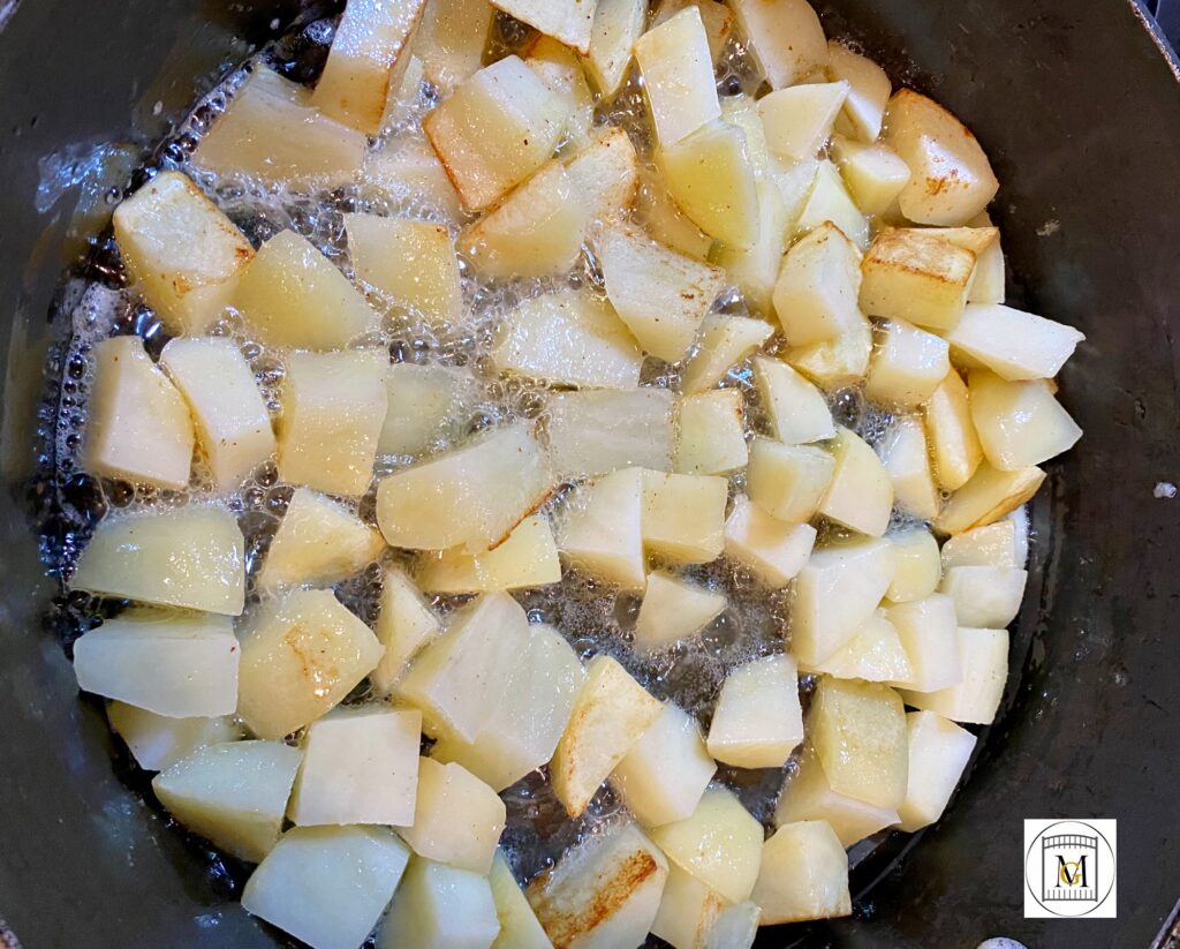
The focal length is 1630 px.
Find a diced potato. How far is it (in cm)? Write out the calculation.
Position in the image: (466, 492)
Opposite edges: (382, 528), (546, 460)
Span in pixels = √((546 − 382)² + (528 − 460)²) = 178 px
Real span ≈ 3.8 cm
Depth = focal length × real span ÷ span in pixels = 1630 × 3.8 ÷ 178 = 34.8 cm
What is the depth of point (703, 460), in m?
0.373
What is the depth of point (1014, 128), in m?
0.397
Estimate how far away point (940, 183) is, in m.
0.396
